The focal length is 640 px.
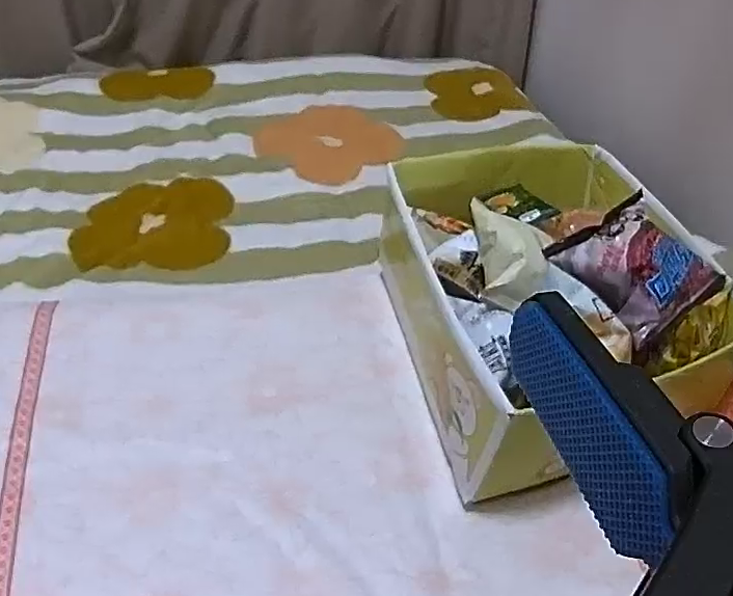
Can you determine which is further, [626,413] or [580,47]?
[580,47]

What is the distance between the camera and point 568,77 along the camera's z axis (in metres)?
1.47

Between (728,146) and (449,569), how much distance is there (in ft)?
3.07

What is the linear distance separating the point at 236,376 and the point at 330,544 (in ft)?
0.63

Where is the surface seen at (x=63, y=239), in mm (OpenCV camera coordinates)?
(-489, -80, 955)

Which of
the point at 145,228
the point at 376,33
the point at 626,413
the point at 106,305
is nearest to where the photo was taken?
the point at 626,413

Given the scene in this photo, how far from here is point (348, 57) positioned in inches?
60.59

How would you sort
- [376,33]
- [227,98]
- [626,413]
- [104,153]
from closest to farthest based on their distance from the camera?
[626,413]
[104,153]
[227,98]
[376,33]

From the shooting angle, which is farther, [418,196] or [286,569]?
[418,196]

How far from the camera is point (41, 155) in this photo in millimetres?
1125

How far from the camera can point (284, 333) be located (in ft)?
2.00

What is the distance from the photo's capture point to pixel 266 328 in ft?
2.02

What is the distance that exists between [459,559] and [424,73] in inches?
51.65

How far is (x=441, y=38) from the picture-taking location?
1.64 metres

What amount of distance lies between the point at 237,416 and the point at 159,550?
143 mm

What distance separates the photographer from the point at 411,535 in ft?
1.46

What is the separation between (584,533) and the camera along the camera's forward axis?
45.3 cm

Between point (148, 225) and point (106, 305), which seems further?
point (148, 225)

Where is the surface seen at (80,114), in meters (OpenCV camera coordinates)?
(-0.619, -0.382, 1.239)

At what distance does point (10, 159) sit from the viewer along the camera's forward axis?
3.593 feet

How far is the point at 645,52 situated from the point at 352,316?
94.9 centimetres

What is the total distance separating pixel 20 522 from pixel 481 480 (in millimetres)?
331

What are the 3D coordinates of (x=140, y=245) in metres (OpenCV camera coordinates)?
(-0.357, -0.076, 0.970)
